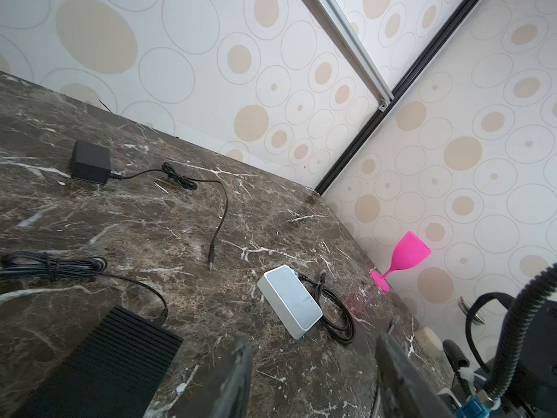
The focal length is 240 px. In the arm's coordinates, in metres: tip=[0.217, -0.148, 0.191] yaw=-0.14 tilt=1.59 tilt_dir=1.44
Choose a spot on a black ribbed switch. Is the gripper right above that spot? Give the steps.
Black ribbed switch: at (97, 366)
Spot straight below the gripper: below the picture
Gap right in the picture ≈ -0.069 m
Gap up in the picture ≈ 0.055 m
Picture right, in the arm's axes = (cos(yaw), sin(yaw)) = (cos(-0.14), sin(-0.14)) = (0.990, -0.140)
Picture up, in the arm's axes = (-sin(yaw), cos(yaw)) = (0.140, 0.990)
Move = gap right · picture right + gap up · picture up = -0.069 · (0.990, -0.140) + 0.055 · (0.140, 0.990) = (-0.061, 0.064) m
Goal = tip + move = (0.217, -0.148) + (-0.061, 0.064) = (0.156, -0.084) m
Length of the move = √((-0.061)² + 0.064²) = 0.088 m
Lined up (within 0.02 m)? 0.088 ≥ 0.02, so no
